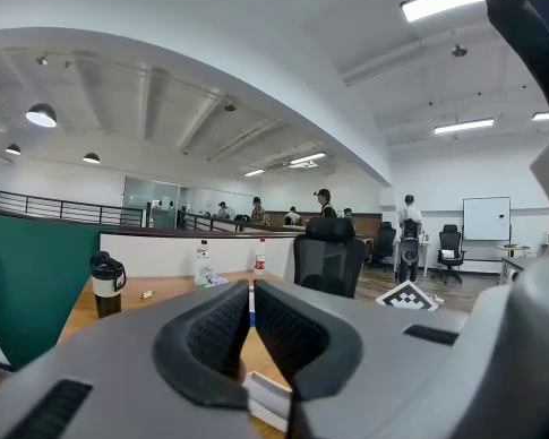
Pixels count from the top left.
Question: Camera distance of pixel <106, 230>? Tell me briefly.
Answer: Pixel <106, 230> has a depth from the camera of 55.0 centimetres.

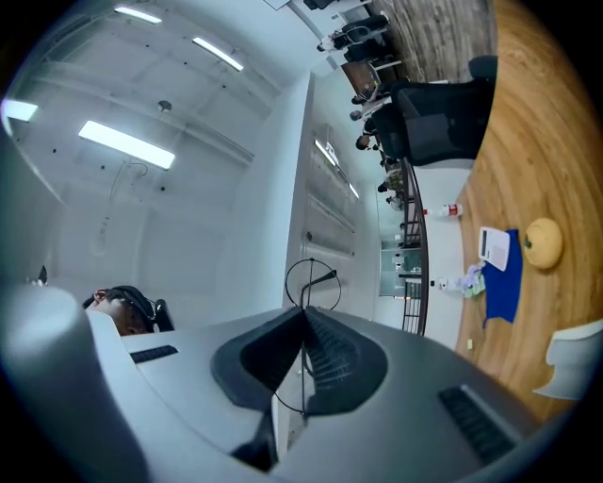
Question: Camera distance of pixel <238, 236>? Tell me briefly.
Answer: Pixel <238, 236> has a depth from the camera of 212.4 centimetres.

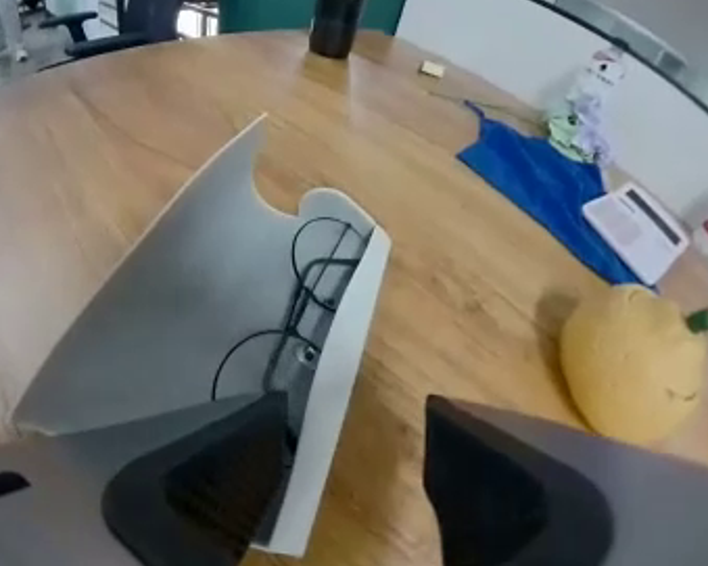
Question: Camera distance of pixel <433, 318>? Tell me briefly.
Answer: Pixel <433, 318> has a depth from the camera of 18.0 centimetres.

